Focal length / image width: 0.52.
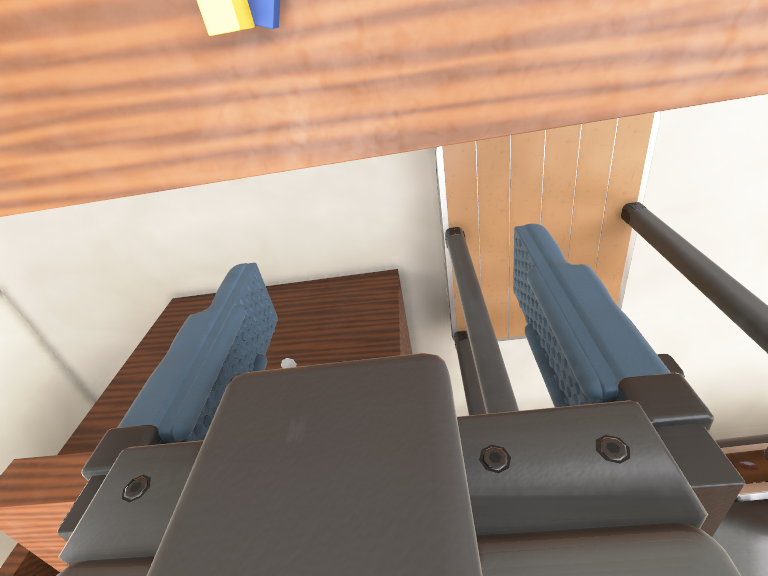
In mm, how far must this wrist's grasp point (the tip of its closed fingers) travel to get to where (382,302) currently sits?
1172

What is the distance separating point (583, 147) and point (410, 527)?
124.4cm

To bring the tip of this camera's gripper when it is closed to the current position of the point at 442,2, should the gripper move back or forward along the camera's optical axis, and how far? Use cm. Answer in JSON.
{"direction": "forward", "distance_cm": 25.9}

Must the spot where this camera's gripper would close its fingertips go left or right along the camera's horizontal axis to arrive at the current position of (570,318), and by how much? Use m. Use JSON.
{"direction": "right", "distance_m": 0.045}

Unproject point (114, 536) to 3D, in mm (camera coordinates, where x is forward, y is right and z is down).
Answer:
(65, -42, 39)

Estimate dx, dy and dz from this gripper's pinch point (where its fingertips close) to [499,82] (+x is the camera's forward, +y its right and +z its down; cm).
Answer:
(30.0, 12.7, -22.4)

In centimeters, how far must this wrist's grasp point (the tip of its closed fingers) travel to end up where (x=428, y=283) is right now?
136.8

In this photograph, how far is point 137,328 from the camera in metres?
1.660

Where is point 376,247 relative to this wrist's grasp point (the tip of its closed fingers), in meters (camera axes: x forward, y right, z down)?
(1.275, -0.027, -0.136)

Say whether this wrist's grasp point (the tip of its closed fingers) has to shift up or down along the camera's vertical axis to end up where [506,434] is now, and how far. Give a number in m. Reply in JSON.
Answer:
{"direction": "down", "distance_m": 0.029}

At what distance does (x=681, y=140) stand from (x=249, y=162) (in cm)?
129.0

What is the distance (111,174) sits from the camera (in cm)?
52.4

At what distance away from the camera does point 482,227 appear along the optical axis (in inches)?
48.42

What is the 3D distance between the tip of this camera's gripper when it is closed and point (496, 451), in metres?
0.099

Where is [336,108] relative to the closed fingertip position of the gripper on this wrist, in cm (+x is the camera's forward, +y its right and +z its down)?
(31.7, -5.6, -20.3)

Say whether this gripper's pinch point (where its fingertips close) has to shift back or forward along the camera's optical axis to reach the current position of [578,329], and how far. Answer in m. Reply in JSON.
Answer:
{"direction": "back", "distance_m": 0.059}

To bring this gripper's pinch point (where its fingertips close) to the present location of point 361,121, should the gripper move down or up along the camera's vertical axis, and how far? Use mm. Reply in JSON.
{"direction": "up", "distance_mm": 191}

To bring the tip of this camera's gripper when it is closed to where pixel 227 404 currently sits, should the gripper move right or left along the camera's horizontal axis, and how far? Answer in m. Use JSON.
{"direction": "left", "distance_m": 0.022}

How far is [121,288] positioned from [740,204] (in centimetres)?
216.4

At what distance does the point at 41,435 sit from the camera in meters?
1.645
